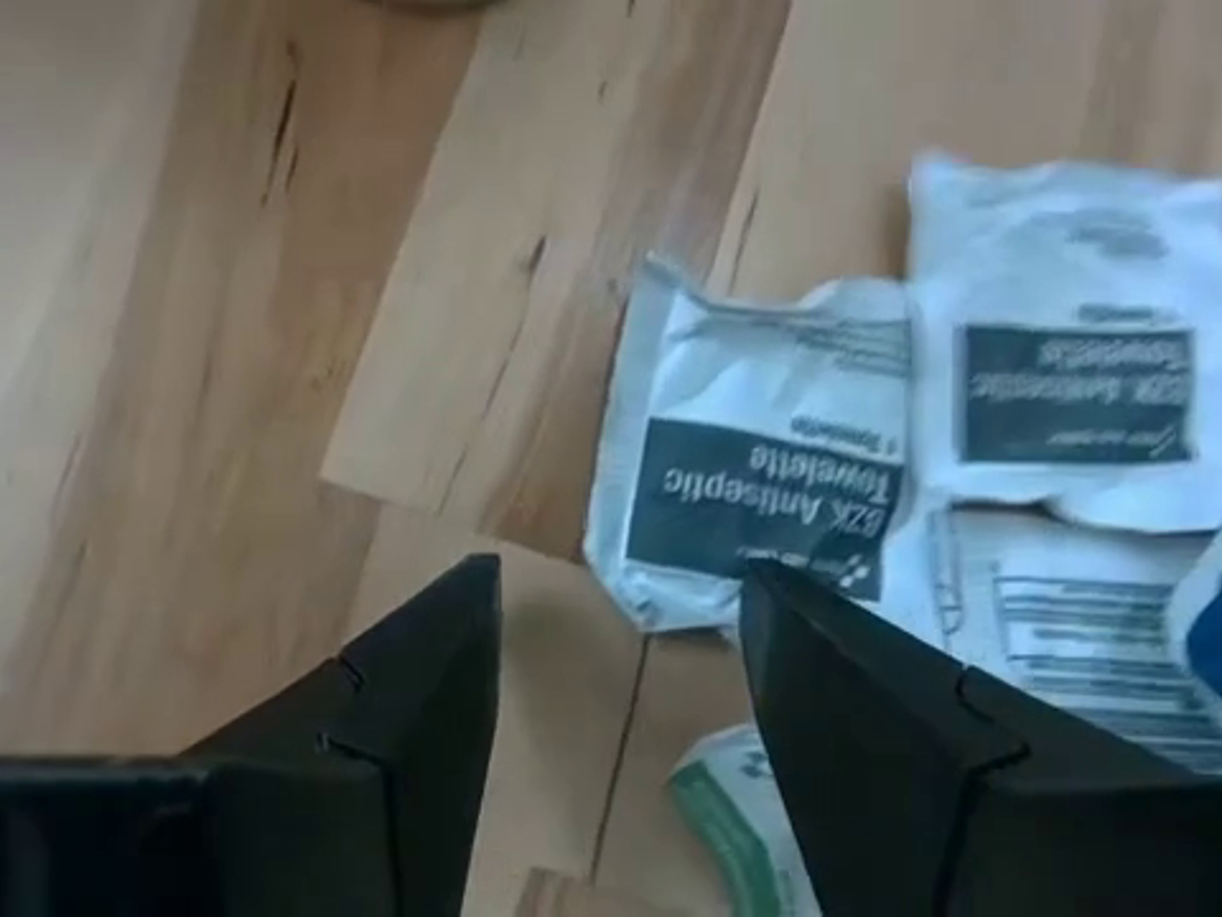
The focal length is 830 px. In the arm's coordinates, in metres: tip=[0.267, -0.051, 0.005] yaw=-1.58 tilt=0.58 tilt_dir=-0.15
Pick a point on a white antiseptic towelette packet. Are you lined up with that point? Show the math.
White antiseptic towelette packet: at (765, 497)
Spot straight below the gripper: (626, 608)
Gap right in the picture ≈ 0.019 m
Gap up in the picture ≈ 0.015 m
Picture right, in the arm's axes = (cos(yaw), sin(yaw)) = (cos(-1.58), sin(-1.58)) = (-0.009, -1.000)
Picture up, in the arm's axes = (-sin(yaw), cos(yaw)) = (1.000, -0.009)
Move = gap right × picture right + gap up × picture up = 0.019 × (-0.009, -1.000) + 0.015 × (1.000, -0.009) = (0.015, -0.019) m
New position = tip + move = (0.267, -0.051) + (0.015, -0.019) = (0.282, -0.070) m
Length of the move = √(0.015² + (-0.019)²) = 0.024 m
Lined up (within 0.02 m)? 0.024 ≥ 0.02, so no
